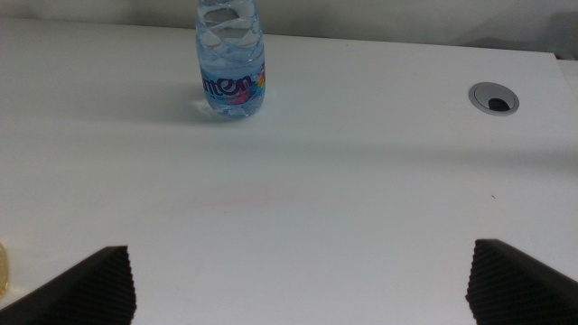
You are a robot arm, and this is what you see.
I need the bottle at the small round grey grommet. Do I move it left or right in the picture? right
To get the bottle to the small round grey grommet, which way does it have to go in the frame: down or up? down
